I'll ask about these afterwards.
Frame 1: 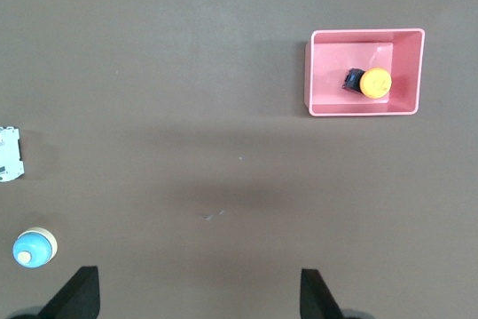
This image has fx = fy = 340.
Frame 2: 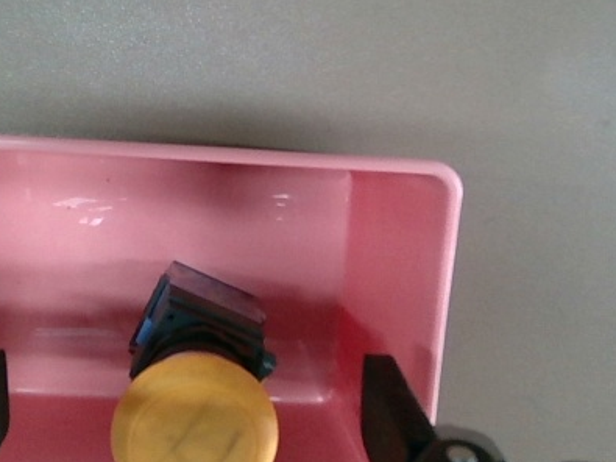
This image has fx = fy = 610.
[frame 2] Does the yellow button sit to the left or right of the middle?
left
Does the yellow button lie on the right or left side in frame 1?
right
